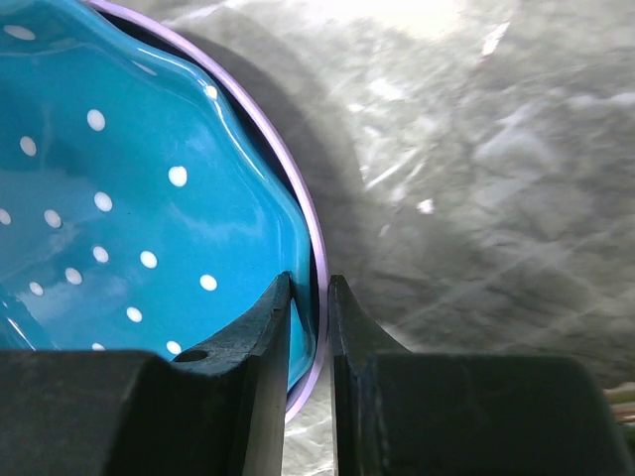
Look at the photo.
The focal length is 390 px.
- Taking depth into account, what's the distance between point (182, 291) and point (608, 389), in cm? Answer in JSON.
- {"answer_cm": 17.3}
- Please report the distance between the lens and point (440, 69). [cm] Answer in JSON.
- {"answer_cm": 12.4}
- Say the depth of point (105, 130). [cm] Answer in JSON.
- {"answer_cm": 14.3}
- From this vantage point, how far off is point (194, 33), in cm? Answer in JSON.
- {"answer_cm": 14.4}
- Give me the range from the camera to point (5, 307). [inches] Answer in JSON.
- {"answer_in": 7.8}
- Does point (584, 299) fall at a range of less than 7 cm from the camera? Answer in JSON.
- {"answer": false}
